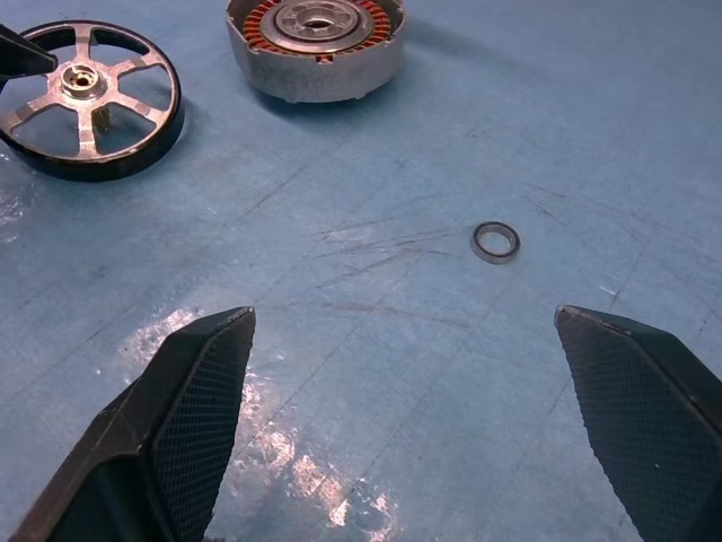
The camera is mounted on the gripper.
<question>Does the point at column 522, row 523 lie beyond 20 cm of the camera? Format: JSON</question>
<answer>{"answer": false}</answer>
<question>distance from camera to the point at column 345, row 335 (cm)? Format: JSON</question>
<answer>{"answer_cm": 17.4}</answer>
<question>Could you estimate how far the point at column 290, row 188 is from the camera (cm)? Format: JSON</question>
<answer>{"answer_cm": 21.5}</answer>
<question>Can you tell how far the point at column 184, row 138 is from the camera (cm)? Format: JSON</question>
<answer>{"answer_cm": 23.3}</answer>
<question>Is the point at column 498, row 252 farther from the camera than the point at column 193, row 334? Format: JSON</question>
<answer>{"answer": true}</answer>
